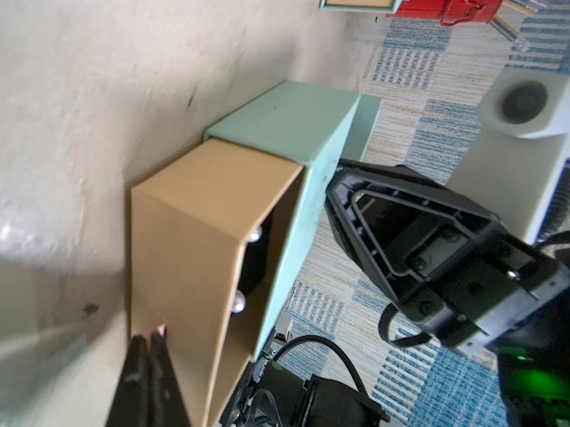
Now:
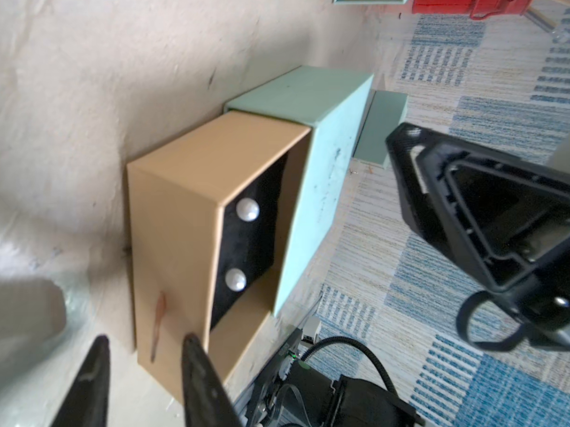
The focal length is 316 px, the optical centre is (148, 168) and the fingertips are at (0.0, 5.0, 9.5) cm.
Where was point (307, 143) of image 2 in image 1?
[300, 181]
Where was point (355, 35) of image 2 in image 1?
[337, 42]
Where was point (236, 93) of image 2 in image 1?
[218, 115]
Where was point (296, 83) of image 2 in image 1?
[282, 104]
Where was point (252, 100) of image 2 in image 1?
[235, 126]
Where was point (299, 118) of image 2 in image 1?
[290, 155]
